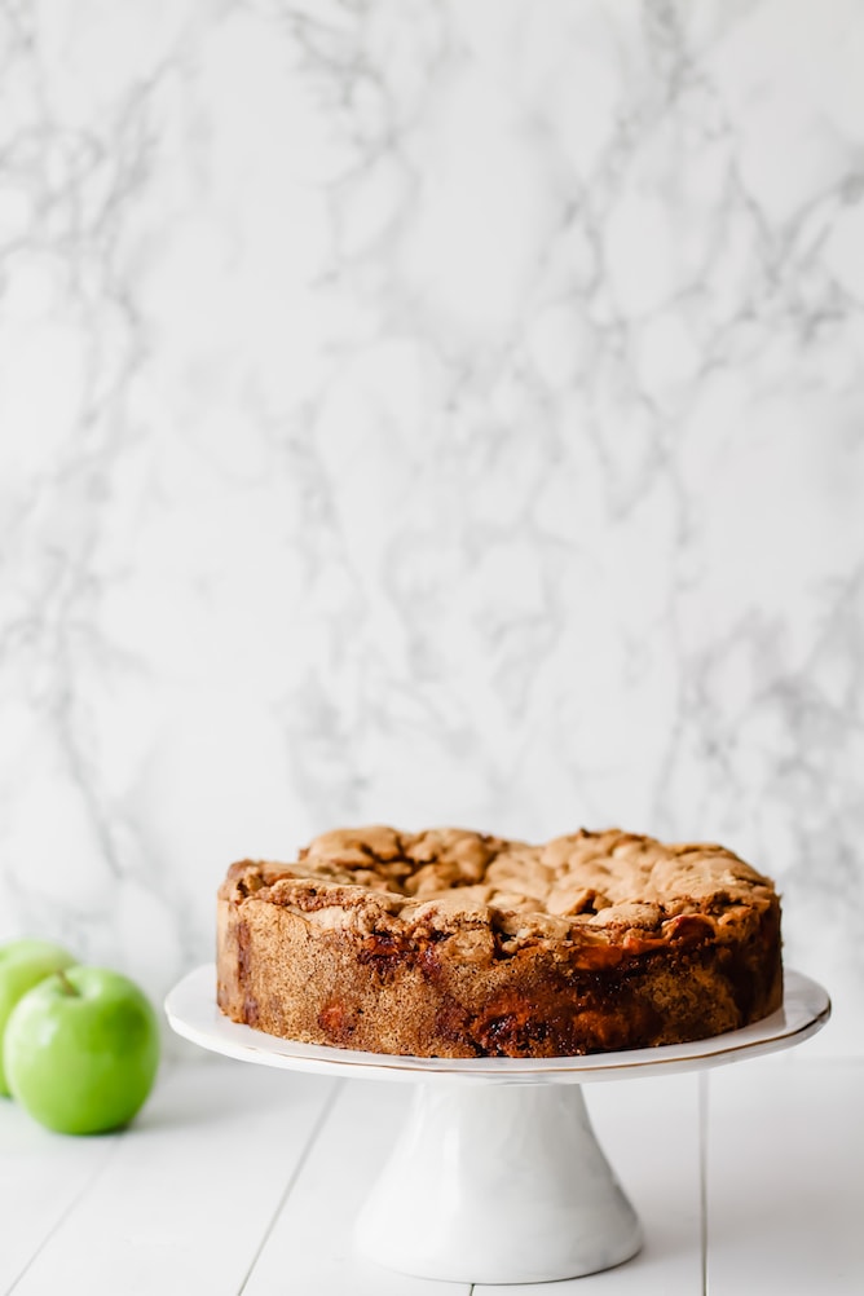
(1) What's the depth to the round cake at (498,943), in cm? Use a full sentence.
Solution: Measured from the camera, the round cake at (498,943) is 98.1cm away.
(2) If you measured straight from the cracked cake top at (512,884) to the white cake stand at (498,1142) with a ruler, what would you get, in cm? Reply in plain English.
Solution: Straight-line distance, the cracked cake top at (512,884) to the white cake stand at (498,1142): 11.3cm.
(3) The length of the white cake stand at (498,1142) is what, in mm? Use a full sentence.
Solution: In real life, the white cake stand at (498,1142) is about 280mm long.
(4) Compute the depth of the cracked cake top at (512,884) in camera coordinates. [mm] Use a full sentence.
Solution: Relative to the camera, the cracked cake top at (512,884) sits at a depth of 1089mm.
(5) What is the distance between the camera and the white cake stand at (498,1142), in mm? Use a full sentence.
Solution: The depth of the white cake stand at (498,1142) is 1068mm.
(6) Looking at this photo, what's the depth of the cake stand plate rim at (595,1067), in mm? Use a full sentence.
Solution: Along the camera's viewing axis, the cake stand plate rim at (595,1067) is 955mm out.
